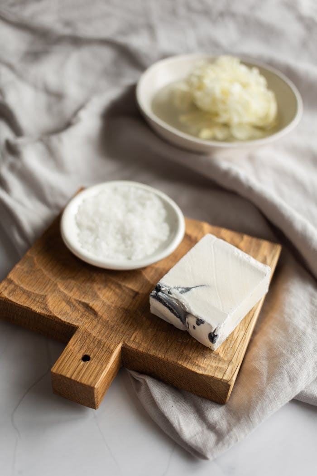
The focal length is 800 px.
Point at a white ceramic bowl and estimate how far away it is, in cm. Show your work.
Pixel: (182, 71)
Edges: (136, 94), (301, 110)
Size in pixels = √((301 − 136)² + (110 − 94)²) = 166 px
Physical size ≈ 14.8 cm
Distance = focal length × physical size / size in pixels = 800 × 14.8 / 166 = 71.3 cm
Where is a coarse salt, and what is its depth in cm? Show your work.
Pixel: (122, 224)
Edges: (77, 225), (166, 221)
Size in pixels = √((166 − 77)² + (225 − 221)²) = 89 px
Physical size ≈ 6.6 cm
Distance = focal length × physical size / size in pixels = 800 × 6.6 / 89 = 59.3 cm
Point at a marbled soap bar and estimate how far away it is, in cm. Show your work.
Pixel: (210, 290)
Edges: (162, 318), (259, 262)
Size in pixels = √((259 − 162)² + (318 − 262)²) = 112 px
Physical size ≈ 7.4 cm
Distance = focal length × physical size / size in pixels = 800 × 7.4 / 112 = 52.9 cm
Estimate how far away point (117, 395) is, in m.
0.530
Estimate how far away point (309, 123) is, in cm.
71.6
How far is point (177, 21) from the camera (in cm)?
75.6
